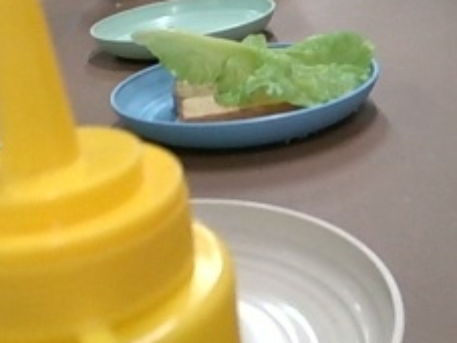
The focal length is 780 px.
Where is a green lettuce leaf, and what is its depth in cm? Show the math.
Location: (319, 69)
Edges: (165, 68), (371, 70)
Apparent size = sqrt((371 - 165)^2 + (70 - 68)^2) = 206 px
Real size: about 14.7 cm
Depth = focal length * real size / apparent size = 780 * 14.7 / 206 = 55.7 cm
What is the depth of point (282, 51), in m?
0.569
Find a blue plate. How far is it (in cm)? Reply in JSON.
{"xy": [145, 95], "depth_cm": 62.3}
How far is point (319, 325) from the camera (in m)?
0.307
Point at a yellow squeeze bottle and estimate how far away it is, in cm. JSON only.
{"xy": [69, 341], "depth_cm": 10.8}
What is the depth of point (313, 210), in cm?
42.1
